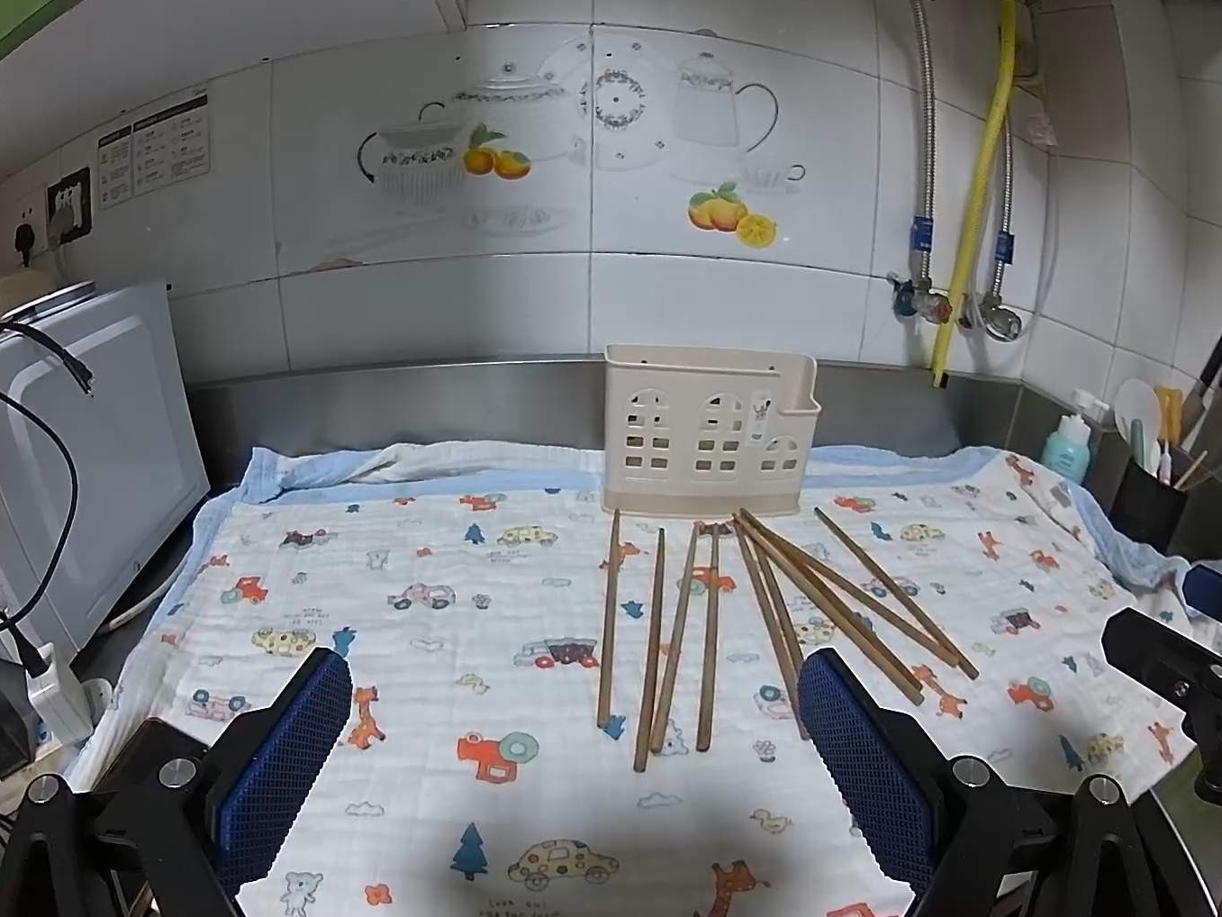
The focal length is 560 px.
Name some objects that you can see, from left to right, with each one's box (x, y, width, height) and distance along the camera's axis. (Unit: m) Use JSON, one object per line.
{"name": "beige plastic basket", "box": [603, 345, 217, 173], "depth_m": 0.462}
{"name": "wooden chopstick", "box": [742, 513, 182, 191], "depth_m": 0.335}

